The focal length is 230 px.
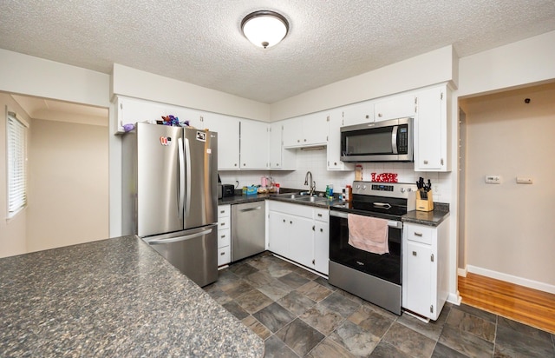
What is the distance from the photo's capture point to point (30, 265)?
3.58 feet

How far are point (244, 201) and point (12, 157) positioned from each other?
3171mm

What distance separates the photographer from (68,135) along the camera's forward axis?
427 cm

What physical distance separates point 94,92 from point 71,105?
1.35 meters

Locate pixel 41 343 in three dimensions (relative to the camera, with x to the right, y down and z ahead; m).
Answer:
(-0.61, 0.43, 0.60)

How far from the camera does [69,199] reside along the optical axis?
14.1ft

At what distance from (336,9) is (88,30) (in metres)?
2.06

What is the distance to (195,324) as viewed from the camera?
2.23 ft

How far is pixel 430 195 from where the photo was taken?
8.14ft

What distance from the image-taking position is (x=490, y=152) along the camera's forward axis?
2887mm

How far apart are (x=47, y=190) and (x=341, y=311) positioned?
514 centimetres

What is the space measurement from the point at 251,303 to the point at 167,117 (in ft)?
7.52

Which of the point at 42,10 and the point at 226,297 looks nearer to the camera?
the point at 42,10

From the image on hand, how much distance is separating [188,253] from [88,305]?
1.90 meters

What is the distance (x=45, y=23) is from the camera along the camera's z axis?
6.17 feet

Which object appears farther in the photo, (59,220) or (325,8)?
(59,220)

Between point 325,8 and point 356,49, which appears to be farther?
point 356,49

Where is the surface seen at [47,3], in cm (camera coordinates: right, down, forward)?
(-164, -125, 165)

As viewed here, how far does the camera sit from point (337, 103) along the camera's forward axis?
3.10m

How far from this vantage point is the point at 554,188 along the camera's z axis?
2.50 m

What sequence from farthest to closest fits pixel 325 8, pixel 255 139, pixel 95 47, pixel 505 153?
1. pixel 255 139
2. pixel 505 153
3. pixel 95 47
4. pixel 325 8

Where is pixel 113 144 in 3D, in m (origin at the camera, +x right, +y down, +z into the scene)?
(-2.01, -0.42, 2.83)

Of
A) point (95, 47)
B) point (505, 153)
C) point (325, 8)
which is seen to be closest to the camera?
point (325, 8)
